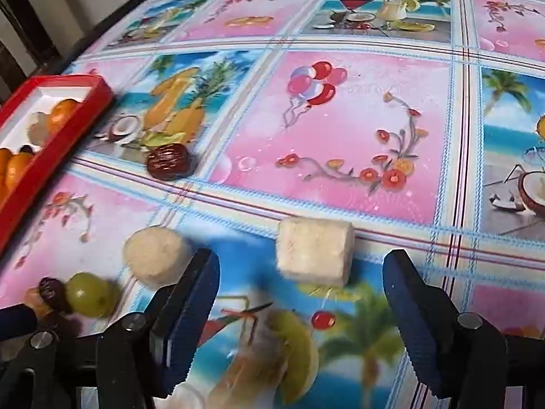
If someone at the camera is told to take the rightmost of the two, which do they pick, the green grape @ [91, 297] or the pale cut sugarcane chunk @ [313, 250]?
a) the green grape b) the pale cut sugarcane chunk
=> b)
Which way would a fan aimed from the green grape @ [91, 297] at the pale cut sugarcane chunk push the air, left or right as seen by the camera?
a) right b) left
=> a)
Of the left or right border of the picture, which does the red-rimmed white tray @ [36, 91] sit away from?
a) right b) left
=> a)
